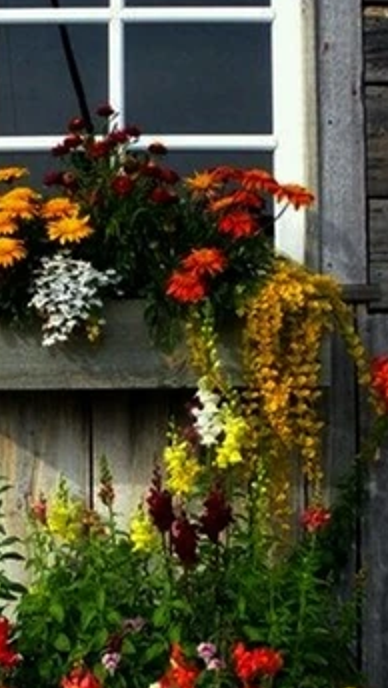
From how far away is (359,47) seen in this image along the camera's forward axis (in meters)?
5.30

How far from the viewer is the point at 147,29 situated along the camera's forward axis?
5.38m

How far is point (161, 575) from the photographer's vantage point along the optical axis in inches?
177

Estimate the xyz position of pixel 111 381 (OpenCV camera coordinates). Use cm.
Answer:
(-24, 11, 487)

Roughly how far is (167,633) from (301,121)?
1763mm

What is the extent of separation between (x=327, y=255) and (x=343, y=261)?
0.17 feet

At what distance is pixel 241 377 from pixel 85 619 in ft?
2.87

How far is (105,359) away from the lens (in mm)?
4858

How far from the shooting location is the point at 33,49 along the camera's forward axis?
17.6 ft

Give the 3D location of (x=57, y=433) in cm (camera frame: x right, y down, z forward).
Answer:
(-41, 27, 509)

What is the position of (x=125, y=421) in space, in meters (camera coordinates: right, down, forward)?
(-0.21, 0.23, 5.09)

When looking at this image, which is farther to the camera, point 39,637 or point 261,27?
point 261,27

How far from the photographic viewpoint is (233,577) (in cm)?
447

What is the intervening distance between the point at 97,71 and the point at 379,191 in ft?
3.16

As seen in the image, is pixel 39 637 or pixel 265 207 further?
pixel 265 207

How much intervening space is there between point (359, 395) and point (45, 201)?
1.12 meters

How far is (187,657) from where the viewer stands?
4.27m

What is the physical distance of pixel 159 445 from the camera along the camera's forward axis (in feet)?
16.7

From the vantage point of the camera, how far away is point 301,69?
5.31 meters

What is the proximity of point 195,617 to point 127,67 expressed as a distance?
187cm
